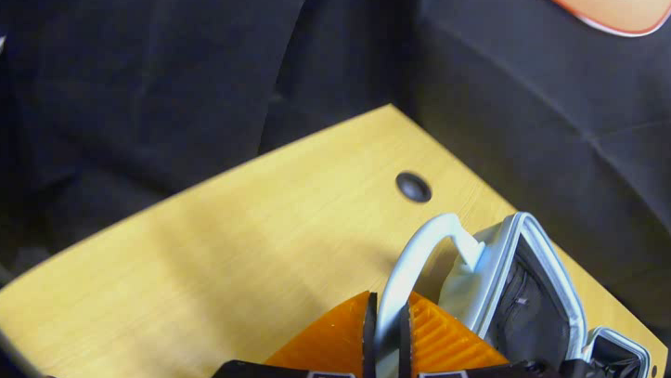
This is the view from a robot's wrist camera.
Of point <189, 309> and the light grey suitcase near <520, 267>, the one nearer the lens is point <189, 309>.
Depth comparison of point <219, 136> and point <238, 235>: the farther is point <219, 136>.
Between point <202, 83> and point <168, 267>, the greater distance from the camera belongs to point <202, 83>.
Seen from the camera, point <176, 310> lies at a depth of 0.171 m.
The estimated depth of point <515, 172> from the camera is 0.379 m.
